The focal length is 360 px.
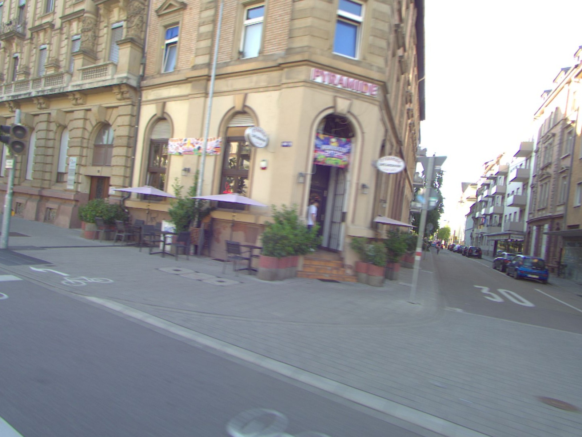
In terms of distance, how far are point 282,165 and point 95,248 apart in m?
6.57

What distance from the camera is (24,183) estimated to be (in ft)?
65.6

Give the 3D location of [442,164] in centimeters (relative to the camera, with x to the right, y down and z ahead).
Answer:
(383, -130, 926)

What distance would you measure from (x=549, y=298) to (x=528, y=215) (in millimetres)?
27083

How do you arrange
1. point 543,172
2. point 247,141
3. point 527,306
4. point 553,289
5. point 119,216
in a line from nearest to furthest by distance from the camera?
1. point 247,141
2. point 527,306
3. point 119,216
4. point 553,289
5. point 543,172

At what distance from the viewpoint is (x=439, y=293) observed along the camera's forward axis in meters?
11.9

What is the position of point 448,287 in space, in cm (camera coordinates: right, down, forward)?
(627, 265, 1450)

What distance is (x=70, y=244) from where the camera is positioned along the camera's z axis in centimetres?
1170

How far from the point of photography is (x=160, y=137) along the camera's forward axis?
1447 centimetres

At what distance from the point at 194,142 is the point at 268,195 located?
3.81 meters

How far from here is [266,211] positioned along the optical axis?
37.6ft

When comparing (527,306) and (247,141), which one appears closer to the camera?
(247,141)

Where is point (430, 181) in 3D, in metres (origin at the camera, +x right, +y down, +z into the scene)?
(3.56, -0.90, 9.33)

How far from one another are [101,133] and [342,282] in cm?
1324

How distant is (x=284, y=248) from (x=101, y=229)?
8173 millimetres

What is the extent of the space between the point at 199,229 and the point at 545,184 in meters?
32.7

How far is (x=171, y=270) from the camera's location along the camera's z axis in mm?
9096

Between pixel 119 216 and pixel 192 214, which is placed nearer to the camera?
pixel 192 214

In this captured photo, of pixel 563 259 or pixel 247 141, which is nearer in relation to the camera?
pixel 247 141

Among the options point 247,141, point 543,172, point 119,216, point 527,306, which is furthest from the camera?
point 543,172

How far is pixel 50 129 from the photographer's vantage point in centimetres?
1851

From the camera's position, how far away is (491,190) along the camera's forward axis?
58.4 m

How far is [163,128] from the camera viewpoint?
1442 centimetres
